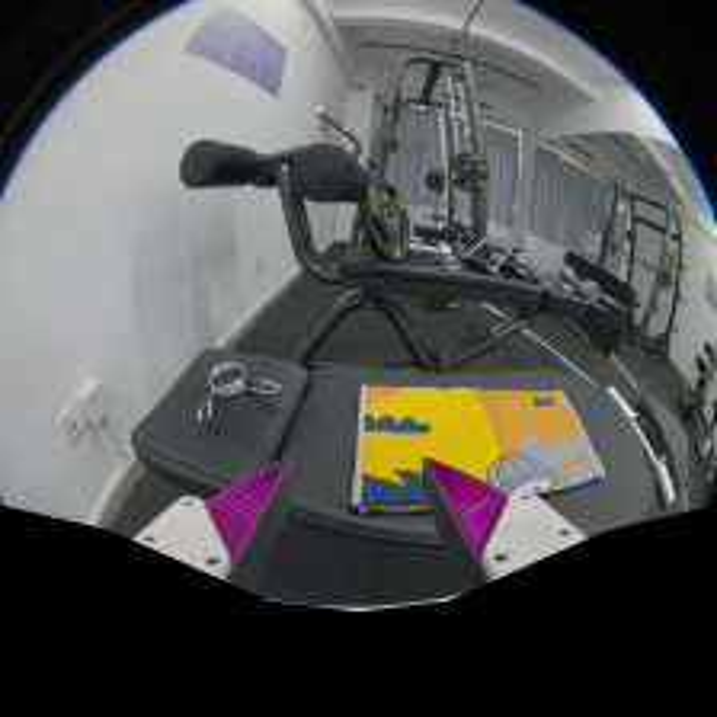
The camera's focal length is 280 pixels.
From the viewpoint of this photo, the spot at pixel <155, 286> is 740 millimeters away.
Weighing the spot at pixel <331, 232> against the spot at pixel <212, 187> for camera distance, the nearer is the spot at pixel <212, 187>.
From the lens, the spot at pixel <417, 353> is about 1005 millimeters away.
